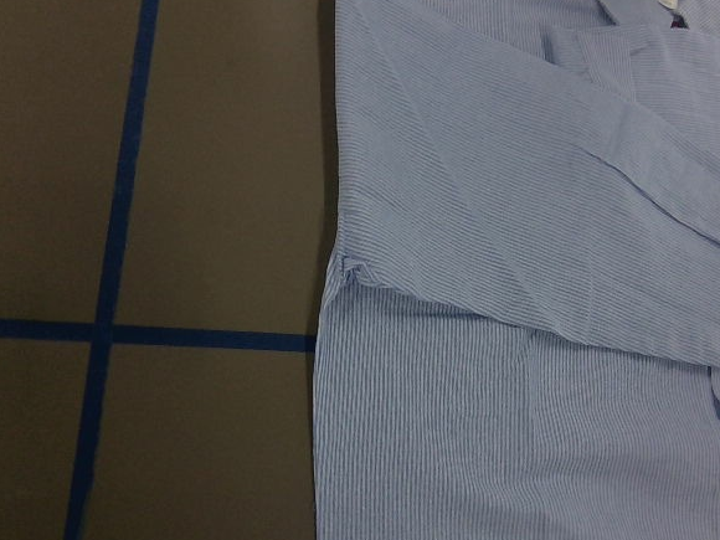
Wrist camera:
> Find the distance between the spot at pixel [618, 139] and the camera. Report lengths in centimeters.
About 39.0 cm
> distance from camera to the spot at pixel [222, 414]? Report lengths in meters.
About 0.295 m
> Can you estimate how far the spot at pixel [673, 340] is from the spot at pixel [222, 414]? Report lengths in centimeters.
About 28.0 cm
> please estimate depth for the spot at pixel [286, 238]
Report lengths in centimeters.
About 32.6 cm
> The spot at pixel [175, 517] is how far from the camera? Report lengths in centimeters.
About 27.7 cm
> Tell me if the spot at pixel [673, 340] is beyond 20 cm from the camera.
Yes
